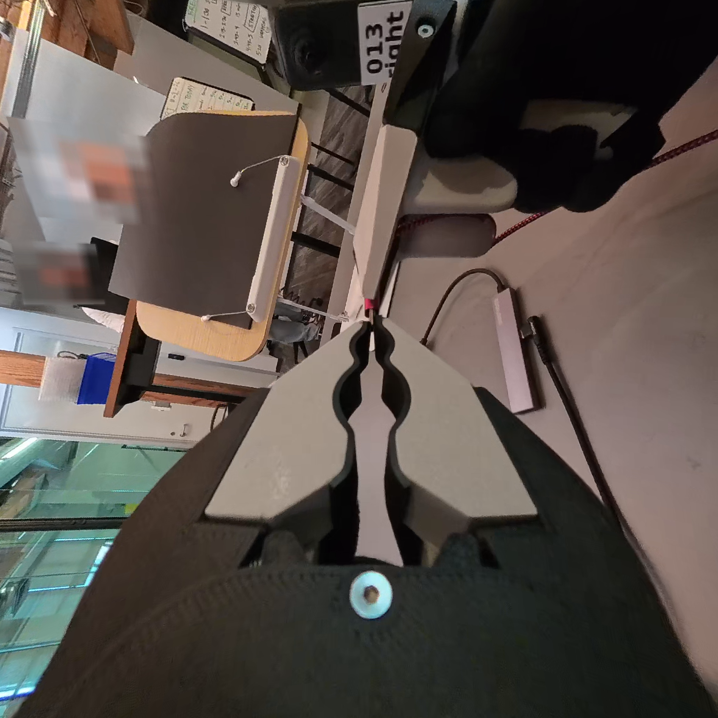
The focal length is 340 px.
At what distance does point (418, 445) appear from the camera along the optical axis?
77 millimetres

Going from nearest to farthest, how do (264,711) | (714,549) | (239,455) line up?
(264,711) < (239,455) < (714,549)

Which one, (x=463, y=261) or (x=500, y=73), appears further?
(x=463, y=261)

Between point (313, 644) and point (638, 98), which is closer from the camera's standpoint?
point (313, 644)

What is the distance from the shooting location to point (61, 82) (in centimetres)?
357.2

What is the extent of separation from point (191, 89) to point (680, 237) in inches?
73.21

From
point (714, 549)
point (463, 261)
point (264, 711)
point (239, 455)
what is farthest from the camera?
point (463, 261)

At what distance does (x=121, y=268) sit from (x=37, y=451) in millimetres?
5037

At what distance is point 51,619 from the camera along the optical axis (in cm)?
452.2

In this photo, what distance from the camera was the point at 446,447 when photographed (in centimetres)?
7.6

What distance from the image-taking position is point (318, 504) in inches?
2.65

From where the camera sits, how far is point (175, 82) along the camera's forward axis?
4.728ft

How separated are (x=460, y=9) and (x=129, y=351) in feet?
5.717

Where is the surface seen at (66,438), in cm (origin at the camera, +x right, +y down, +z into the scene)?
(-284.8, 77.6, 347.6)

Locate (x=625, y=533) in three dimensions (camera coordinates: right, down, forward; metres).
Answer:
(0.148, 0.097, 0.183)

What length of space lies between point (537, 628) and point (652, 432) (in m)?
0.193

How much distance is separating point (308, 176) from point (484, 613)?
17.733 feet

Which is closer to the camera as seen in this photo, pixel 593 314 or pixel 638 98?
pixel 638 98

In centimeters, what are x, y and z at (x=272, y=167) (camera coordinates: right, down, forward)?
(-11.3, -25.4, 45.6)

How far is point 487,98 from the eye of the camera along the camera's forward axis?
130mm

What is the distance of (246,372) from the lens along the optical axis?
4.066 m

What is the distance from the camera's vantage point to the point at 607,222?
224 mm

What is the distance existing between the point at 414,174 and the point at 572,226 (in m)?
0.179
